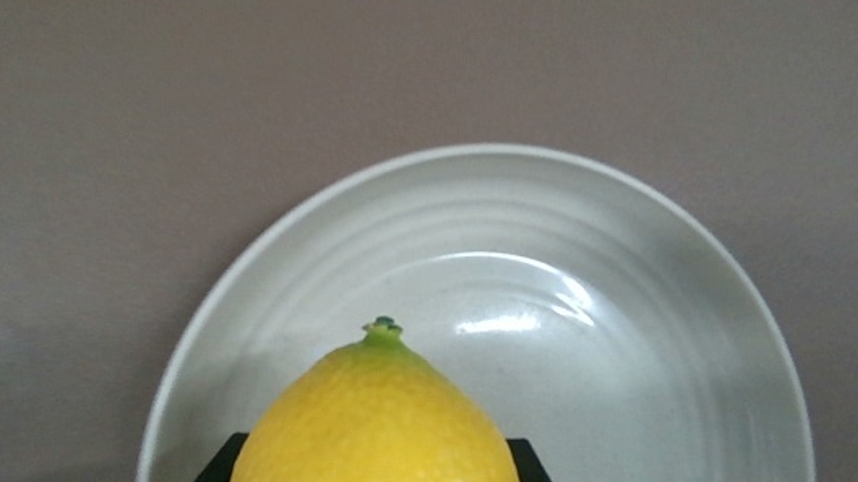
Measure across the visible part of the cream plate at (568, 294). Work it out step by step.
Actual size ≈ 17.6 cm
Opposite edges: (204, 305), (799, 383)
Size in the image = √((799 - 204)² + (383 - 305)²) = 600 px
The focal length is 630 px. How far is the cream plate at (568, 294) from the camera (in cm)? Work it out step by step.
Distance from the camera = focal length × actual size / size in the image = 630 × 17.6 / 600 = 18.5 cm
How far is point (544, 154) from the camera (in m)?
0.18
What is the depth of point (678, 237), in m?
0.19
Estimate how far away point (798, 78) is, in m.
0.24
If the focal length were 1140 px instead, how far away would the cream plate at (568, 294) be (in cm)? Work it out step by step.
Distance from the camera = focal length × actual size / size in the image = 1140 × 17.6 / 600 = 33.4 cm
